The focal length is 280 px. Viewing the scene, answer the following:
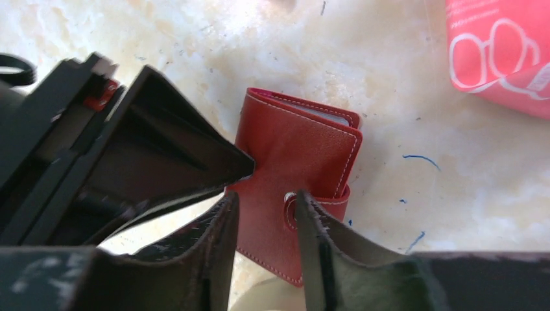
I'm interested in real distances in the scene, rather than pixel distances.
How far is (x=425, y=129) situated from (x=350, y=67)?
0.180ft

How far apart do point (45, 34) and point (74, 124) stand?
22.0cm

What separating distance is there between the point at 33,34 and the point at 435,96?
0.343 meters

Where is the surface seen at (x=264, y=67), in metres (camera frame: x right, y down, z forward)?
(-0.007, -0.059, 0.183)

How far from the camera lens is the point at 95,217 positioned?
0.095 meters

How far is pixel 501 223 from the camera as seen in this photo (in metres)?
0.151

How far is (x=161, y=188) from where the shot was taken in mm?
121

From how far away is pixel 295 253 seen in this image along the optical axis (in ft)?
0.556

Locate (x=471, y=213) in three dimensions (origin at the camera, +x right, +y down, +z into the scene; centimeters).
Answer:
(11.0, 3.2, 15.6)

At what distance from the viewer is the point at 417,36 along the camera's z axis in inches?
5.83

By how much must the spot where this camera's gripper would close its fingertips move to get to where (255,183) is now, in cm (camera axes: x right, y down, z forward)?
(-0.8, -0.4, 2.4)

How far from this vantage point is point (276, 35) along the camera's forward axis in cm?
17.6

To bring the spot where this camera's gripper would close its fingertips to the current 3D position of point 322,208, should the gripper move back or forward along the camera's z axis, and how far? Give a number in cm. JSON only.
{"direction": "back", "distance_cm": 3.3}

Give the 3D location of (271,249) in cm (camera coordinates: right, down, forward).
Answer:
(-0.2, 5.8, 17.6)

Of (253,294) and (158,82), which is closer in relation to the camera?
(158,82)

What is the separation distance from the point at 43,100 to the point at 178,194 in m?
0.059

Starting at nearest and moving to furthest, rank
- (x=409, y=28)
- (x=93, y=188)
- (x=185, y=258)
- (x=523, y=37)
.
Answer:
(x=185, y=258) < (x=93, y=188) < (x=523, y=37) < (x=409, y=28)

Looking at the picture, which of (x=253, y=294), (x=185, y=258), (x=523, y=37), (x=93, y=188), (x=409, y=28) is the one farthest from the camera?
(x=253, y=294)

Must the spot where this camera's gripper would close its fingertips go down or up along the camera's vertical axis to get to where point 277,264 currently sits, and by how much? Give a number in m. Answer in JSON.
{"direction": "down", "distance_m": 0.047}

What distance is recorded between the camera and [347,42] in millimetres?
161

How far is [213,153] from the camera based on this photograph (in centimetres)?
14.9

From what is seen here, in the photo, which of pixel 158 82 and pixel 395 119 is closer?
pixel 158 82

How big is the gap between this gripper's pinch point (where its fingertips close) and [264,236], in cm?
4.1

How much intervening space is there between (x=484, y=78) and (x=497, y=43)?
0.048 ft

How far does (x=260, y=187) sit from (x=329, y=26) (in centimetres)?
10.4

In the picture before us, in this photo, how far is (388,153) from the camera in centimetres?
16.6

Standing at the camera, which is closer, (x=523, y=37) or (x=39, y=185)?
(x=39, y=185)
